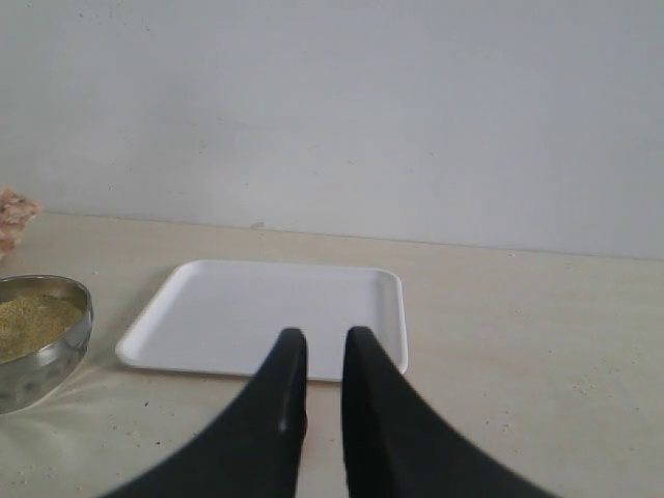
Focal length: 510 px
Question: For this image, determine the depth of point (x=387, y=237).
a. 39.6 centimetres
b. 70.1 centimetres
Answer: b

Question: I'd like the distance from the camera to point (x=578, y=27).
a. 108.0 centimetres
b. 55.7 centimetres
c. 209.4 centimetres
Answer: b

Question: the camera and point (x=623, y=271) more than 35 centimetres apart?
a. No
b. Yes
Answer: b

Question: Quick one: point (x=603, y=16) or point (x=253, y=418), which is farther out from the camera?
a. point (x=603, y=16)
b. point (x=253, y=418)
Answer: a

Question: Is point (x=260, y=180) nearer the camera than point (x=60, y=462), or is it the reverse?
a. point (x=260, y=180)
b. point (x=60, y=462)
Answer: b

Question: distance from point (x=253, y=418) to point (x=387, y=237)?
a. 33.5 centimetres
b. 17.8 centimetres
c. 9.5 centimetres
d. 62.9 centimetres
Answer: d

